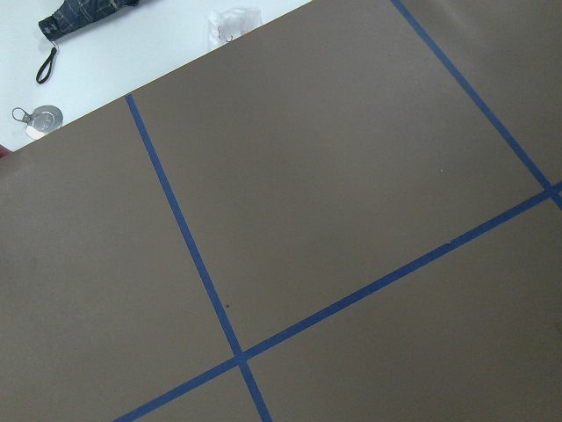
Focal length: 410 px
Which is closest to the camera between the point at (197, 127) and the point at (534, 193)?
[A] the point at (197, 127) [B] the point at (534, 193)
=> [B] the point at (534, 193)
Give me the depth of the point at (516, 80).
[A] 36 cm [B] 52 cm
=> [B] 52 cm
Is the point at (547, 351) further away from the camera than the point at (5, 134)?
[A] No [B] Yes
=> [A] No
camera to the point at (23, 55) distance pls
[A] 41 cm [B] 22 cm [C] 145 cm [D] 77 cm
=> [D] 77 cm
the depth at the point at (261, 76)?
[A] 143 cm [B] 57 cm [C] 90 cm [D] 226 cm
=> [B] 57 cm
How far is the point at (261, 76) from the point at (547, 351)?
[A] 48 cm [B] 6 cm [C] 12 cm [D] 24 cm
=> [A] 48 cm
